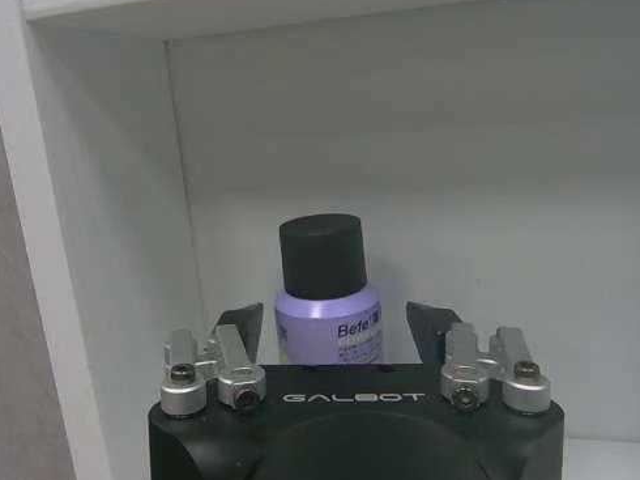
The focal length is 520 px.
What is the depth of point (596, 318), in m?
0.228
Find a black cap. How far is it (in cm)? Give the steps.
Location: (324, 266)
Edges: (283, 260), (363, 252)
Span in the image = √((363 - 283)² + (260 - 252)²) = 80 px
Physical span ≈ 3.1 cm
Depth = focal length × physical span / span in the image = 520 × 3.1 / 80 = 20.1 cm
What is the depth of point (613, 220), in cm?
21.9
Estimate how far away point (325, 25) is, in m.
0.230
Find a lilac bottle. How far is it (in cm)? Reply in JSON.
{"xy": [327, 306], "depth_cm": 19.1}
